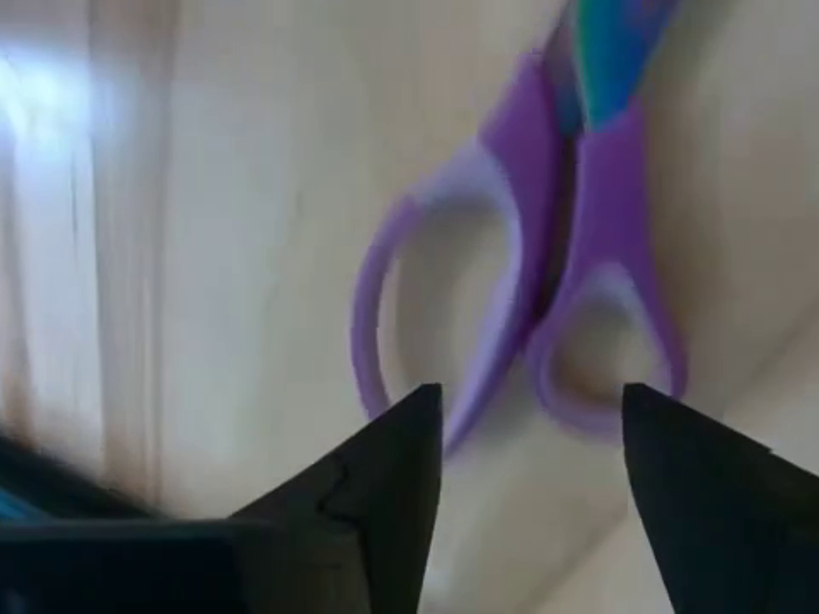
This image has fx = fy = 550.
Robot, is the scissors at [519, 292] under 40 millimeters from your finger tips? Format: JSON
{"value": true}
